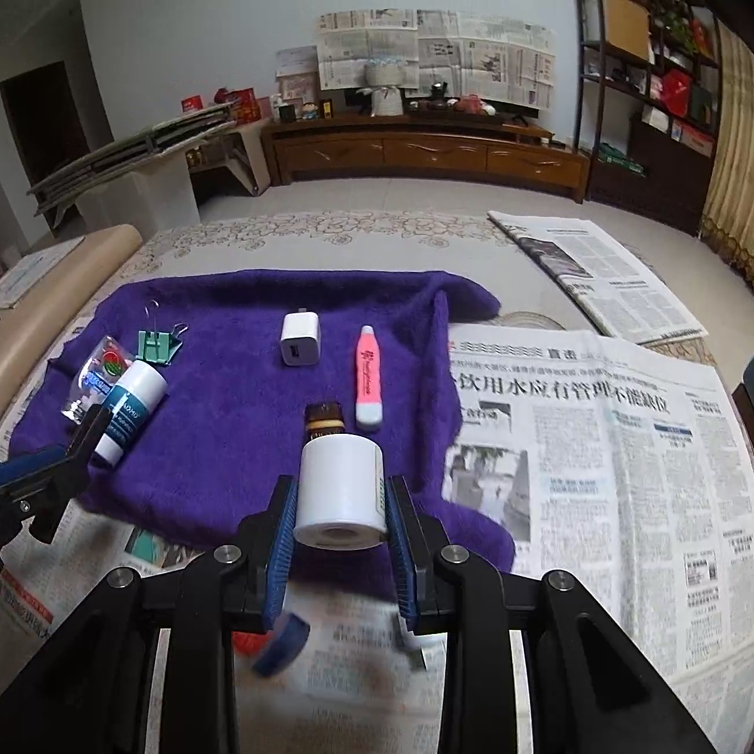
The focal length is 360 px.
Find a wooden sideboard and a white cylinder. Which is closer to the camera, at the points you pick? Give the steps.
Wooden sideboard: pixel (344, 145), depth ≈ 158.3 cm
White cylinder: pixel (341, 482), depth ≈ 10.4 cm
Comparison: 10.4 < 158.3
Closer: white cylinder
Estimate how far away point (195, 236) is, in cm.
46.8
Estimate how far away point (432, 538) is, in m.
0.084
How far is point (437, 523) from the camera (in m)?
0.091
